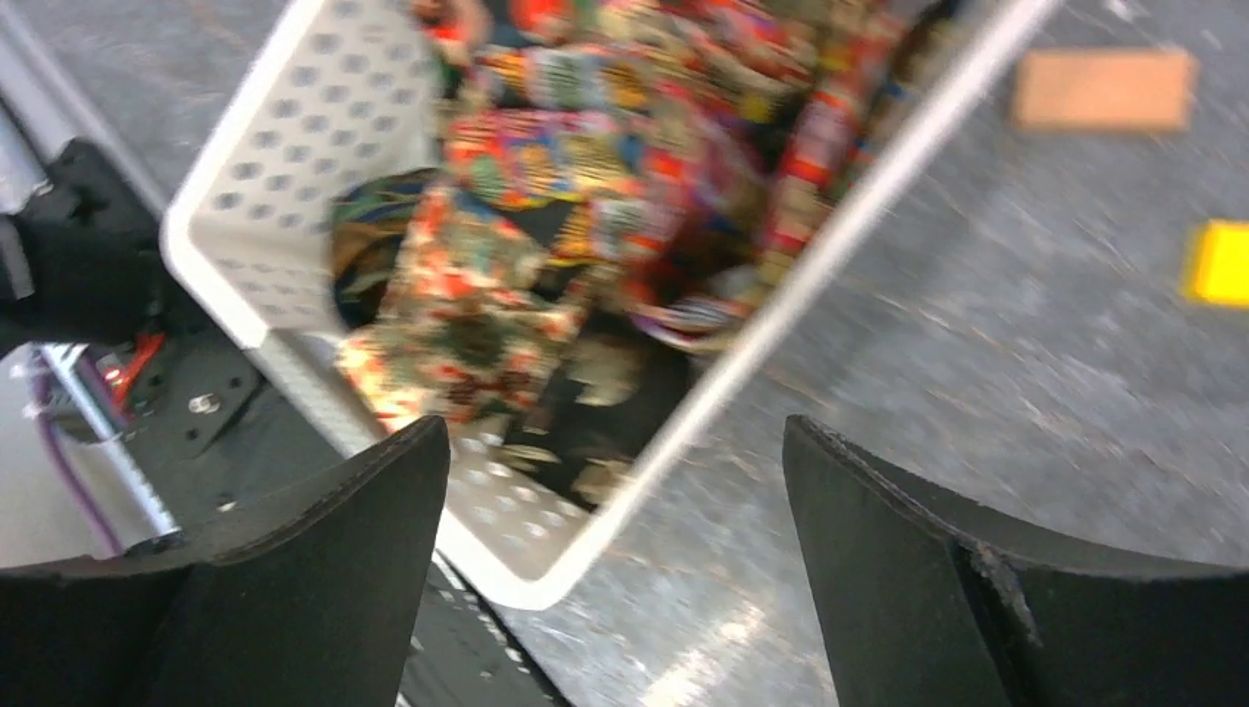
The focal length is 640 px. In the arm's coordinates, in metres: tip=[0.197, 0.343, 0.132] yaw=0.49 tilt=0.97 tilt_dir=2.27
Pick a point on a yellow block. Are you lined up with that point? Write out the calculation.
Yellow block: pixel (1215, 279)
Spot straight below the gripper: (670, 415)
Error right in the picture ≈ 0.173 m
Error up in the picture ≈ 0.045 m
Picture right, in the arm's axes = (cos(yaw), sin(yaw)) = (cos(0.49), sin(0.49)) = (0.882, 0.471)
Picture up, in the arm's axes = (-sin(yaw), cos(yaw)) = (-0.471, 0.882)
Move = error right × picture right + error up × picture up = 0.173 × (0.882, 0.471) + 0.045 × (-0.471, 0.882) = (0.131, 0.121) m
Target = tip + move = (0.197, 0.343) + (0.131, 0.121) = (0.328, 0.464) m
Distance to move = √(0.131² + 0.121²) = 0.178 m
Lined up (within 0.02 m)? 0.178 ≥ 0.02, so no
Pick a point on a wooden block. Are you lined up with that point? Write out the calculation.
Wooden block: pixel (1086, 89)
Spot straight below the gripper: (670, 415)
Error right in the picture ≈ 0.138 m
Error up in the picture ≈ 0.112 m
Picture right, in the arm's axes = (cos(yaw), sin(yaw)) = (cos(0.49), sin(0.49)) = (0.882, 0.471)
Picture up, in the arm's axes = (-sin(yaw), cos(yaw)) = (-0.471, 0.882)
Move = error right × picture right + error up × picture up = 0.138 × (0.882, 0.471) + 0.112 × (-0.471, 0.882) = (0.069, 0.164) m
Target = tip + move = (0.197, 0.343) + (0.069, 0.164) = (0.266, 0.507) m
Distance to move = √(0.069² + 0.164²) = 0.178 m
Lined up (within 0.02 m)? 0.178 ≥ 0.02, so no
